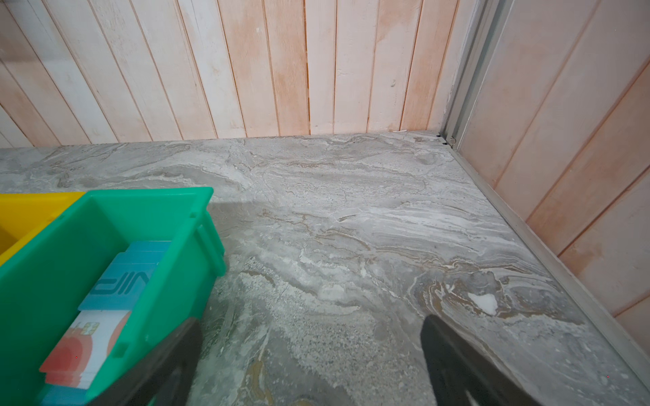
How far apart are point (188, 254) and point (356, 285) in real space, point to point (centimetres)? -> 14.8cm
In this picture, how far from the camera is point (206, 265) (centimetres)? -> 20.7cm
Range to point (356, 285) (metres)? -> 0.216m
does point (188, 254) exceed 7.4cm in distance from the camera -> Yep
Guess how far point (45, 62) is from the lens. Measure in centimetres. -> 41.6cm
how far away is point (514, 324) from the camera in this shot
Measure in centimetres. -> 18.3cm
